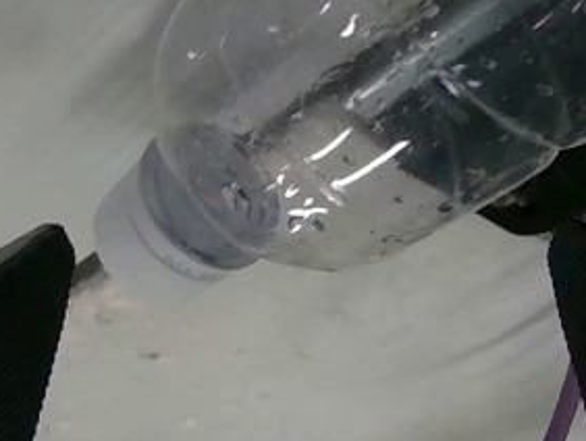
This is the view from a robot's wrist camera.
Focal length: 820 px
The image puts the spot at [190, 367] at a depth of 30.1 cm.
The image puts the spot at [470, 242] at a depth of 25.6 cm.
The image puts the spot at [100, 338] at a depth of 27.4 cm.
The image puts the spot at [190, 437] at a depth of 36.0 cm.
